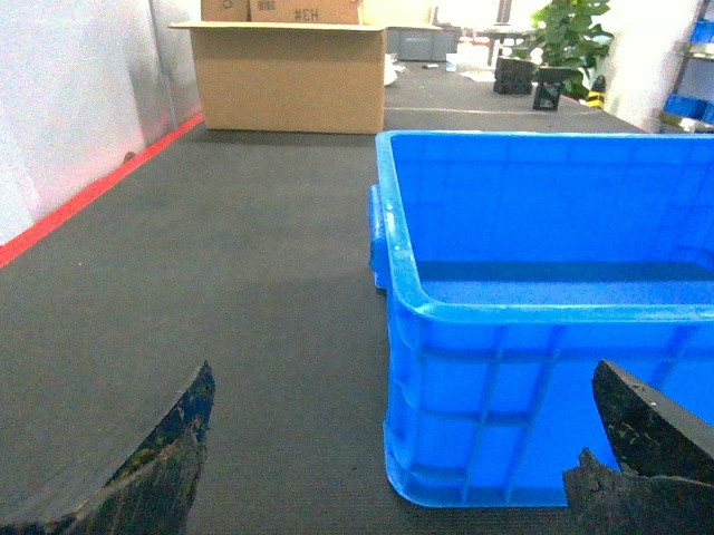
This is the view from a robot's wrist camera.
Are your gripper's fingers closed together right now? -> No, they're spread wide apart.
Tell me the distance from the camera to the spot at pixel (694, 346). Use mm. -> 228
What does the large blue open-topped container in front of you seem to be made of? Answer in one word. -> Plastic
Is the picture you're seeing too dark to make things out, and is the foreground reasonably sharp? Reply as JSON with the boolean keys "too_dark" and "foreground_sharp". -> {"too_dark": false, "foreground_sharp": true}
